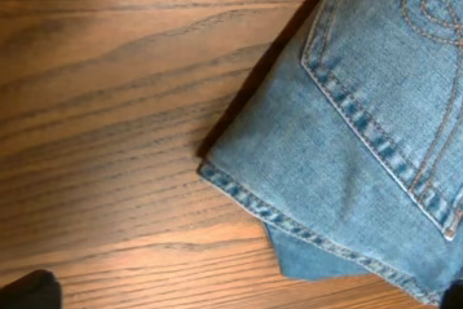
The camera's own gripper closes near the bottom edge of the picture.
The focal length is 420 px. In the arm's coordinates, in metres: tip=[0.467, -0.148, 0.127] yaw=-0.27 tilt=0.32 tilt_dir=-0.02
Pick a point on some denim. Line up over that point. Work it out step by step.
Denim: pixel (428, 151)
Where the gripper would land: (173, 118)
Gap right in the image ~ 0.113 m
Gap up in the image ~ -0.009 m
Image right, in the arm's axes = (cos(yaw), sin(yaw)) = (cos(-0.27), sin(-0.27)) = (0.964, -0.267)
Image up, in the arm's axes = (-sin(yaw), cos(yaw)) = (0.267, 0.964)
Move = gap right * image right + gap up * image up = 0.113 * (0.964, -0.267) + (-0.009) * (0.267, 0.964) = (0.107, -0.039) m
New position = tip + move = (0.467, -0.148) + (0.107, -0.039) = (0.574, -0.187) m
Distance to move = sqrt(0.107**2 + (-0.039)**2) = 0.114 m
Lined up before moving (within 0.02 m)? 0.114 >= 0.02, so no
